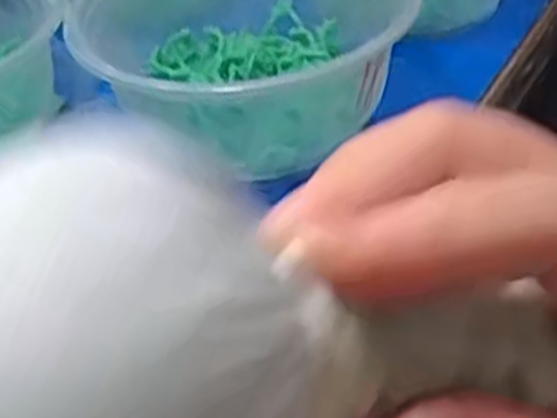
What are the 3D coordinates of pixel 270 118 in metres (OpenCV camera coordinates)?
(-0.003, -0.034, 0.356)

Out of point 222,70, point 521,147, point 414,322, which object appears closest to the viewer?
point 414,322

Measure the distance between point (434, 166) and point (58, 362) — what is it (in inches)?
3.06

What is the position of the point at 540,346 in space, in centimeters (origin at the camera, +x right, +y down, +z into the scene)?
(4.4, 2.3, 16.5)

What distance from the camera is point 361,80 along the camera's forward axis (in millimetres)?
349

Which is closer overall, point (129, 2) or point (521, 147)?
point (521, 147)

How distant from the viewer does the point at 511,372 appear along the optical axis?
16.2 cm

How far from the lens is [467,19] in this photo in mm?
456

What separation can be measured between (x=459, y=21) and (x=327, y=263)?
34.0cm

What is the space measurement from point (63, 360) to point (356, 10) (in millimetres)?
314

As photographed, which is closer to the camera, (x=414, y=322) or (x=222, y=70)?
(x=414, y=322)

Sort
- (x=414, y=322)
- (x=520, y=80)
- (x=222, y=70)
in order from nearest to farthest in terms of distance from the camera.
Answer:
(x=414, y=322), (x=222, y=70), (x=520, y=80)

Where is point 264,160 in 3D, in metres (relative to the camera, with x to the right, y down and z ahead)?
(-0.005, -0.018, 0.356)

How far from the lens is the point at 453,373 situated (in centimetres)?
15.2

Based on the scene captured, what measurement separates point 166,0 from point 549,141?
0.274 m

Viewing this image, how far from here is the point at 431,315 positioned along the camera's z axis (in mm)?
148

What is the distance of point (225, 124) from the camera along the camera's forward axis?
35.1cm

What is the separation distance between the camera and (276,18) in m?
0.423

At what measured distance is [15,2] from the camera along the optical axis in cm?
42.1

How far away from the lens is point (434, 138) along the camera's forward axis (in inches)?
6.57

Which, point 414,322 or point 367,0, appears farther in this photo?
point 367,0
